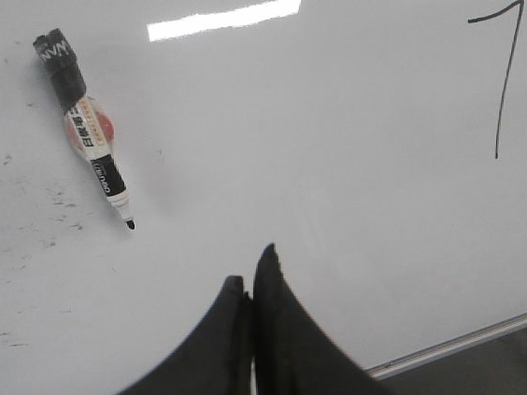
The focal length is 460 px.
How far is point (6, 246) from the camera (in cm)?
33.1
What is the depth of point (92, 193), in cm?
33.6
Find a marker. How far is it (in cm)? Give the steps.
Location: (89, 128)
Endpoints: (42, 36), (130, 212)
Apparent span = √((130 - 42)² + (212 - 36)²) = 197 px
Actual span ≈ 12.4 cm
Distance = focal length · actual span / apparent span = 460 · 12.4 / 197 = 29.0 cm
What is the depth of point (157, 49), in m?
0.32
